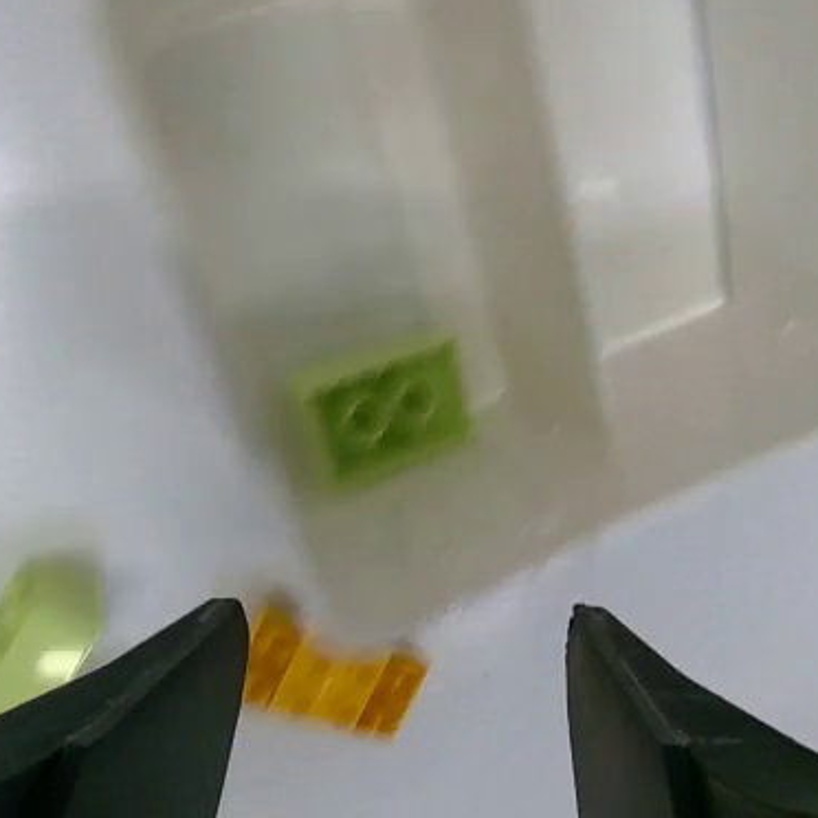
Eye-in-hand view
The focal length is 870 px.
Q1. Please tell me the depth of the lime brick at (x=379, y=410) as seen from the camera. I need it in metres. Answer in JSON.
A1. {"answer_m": 0.249}

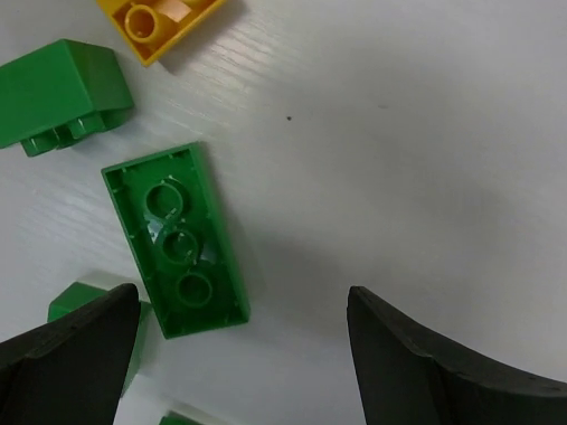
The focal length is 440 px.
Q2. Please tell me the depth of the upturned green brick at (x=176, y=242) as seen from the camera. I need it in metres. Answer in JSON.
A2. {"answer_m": 0.149}

